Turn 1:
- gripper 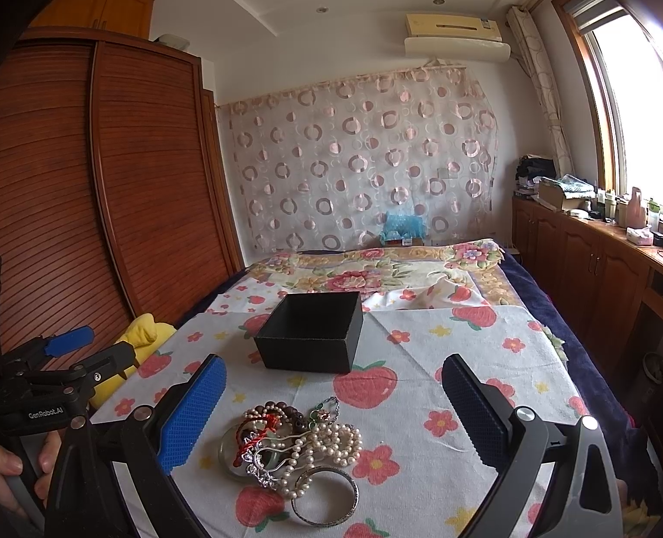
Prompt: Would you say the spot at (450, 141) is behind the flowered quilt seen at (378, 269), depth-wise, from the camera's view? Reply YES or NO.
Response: YES.

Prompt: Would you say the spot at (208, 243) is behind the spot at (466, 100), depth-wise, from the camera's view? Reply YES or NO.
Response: NO.

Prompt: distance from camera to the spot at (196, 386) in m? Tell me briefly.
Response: Maybe 0.08 m.

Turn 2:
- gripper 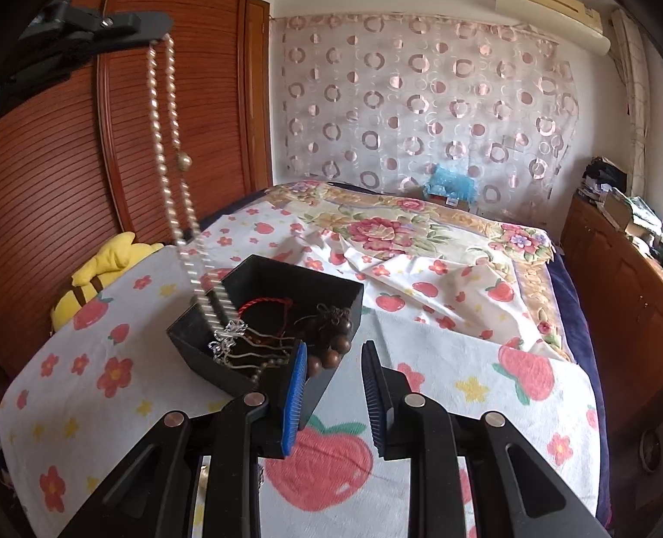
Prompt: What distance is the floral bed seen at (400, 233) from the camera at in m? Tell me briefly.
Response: 1.04 m or so.

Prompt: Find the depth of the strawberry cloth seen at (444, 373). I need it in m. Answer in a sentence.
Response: Its depth is about 0.22 m.

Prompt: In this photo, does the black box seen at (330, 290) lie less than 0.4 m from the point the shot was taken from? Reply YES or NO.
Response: YES.

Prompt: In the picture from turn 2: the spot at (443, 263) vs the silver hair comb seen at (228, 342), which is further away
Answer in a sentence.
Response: The farther one is the spot at (443, 263).

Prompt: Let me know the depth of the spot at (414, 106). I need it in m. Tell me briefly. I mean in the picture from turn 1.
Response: Close to 1.74 m.

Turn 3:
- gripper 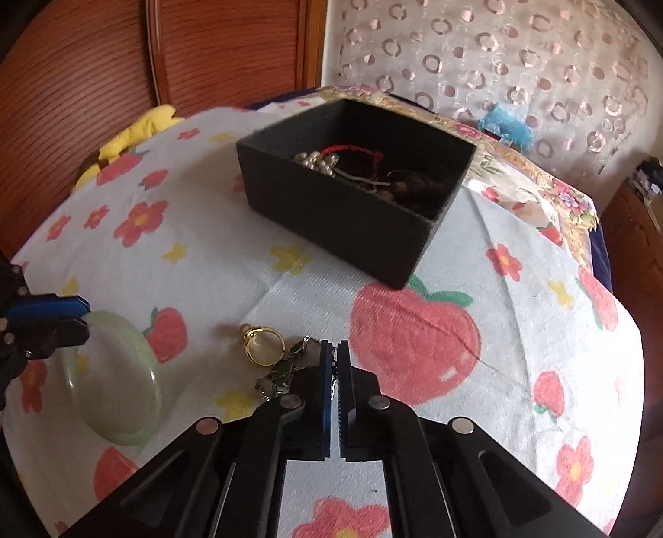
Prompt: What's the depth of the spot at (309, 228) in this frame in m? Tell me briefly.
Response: Maybe 0.16 m.

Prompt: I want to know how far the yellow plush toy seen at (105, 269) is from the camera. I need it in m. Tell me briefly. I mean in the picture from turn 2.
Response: Roughly 0.48 m from the viewpoint.

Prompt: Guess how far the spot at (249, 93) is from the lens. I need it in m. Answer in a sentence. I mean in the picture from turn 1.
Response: The spot at (249, 93) sits about 1.95 m away.

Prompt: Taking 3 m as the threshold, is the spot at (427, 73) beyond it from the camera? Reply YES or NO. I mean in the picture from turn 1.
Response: NO.

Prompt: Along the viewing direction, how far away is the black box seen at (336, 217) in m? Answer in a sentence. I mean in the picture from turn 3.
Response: It's about 0.14 m away.

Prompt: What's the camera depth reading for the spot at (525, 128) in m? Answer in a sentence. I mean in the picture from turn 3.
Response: I'd estimate 1.25 m.

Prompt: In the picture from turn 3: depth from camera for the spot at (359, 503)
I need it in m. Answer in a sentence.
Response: The camera is 0.08 m from the spot at (359, 503).

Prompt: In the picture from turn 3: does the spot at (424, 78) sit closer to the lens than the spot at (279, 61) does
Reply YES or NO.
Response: NO.

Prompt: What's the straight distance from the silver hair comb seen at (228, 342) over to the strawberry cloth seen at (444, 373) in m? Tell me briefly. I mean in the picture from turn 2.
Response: About 0.20 m, straight-line.

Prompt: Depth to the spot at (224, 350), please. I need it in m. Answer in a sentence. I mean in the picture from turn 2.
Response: That's 0.22 m.

